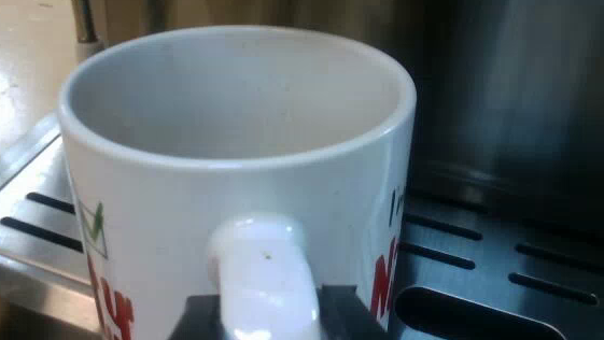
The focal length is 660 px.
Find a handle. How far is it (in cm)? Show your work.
Pixel: (261, 269)
Endpoints: (225, 332), (319, 321)
Apparent size = √((319 − 225)² + (332 − 321)²) = 95 px
Real size ≈ 1.5 cm
Depth = focal length × real size ÷ apparent size = 660 × 1.5 ÷ 95 = 10.4 cm
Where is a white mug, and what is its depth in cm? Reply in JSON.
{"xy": [227, 102], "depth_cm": 18.9}
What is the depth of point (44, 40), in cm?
47.5
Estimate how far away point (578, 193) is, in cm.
25.8
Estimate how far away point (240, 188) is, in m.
0.120
